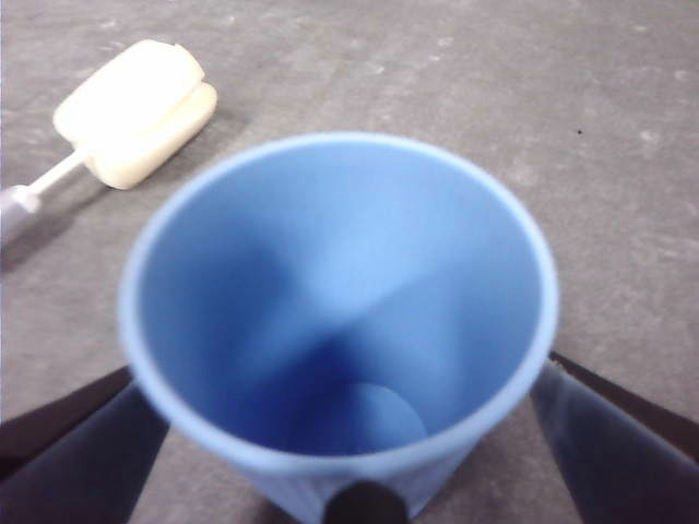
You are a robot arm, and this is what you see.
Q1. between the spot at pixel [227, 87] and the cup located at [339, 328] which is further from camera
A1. It would be the spot at pixel [227, 87].

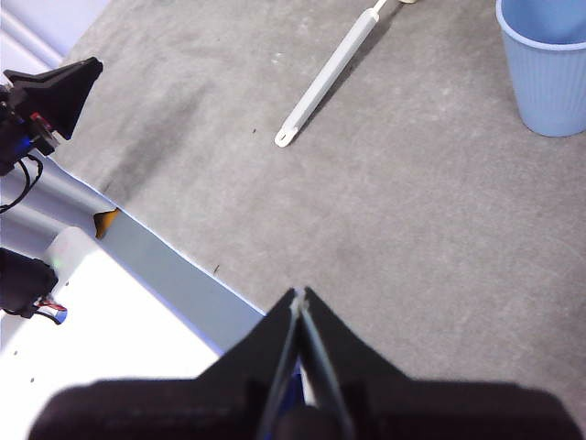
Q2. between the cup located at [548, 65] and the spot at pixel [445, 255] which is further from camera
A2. It would be the spot at pixel [445, 255].

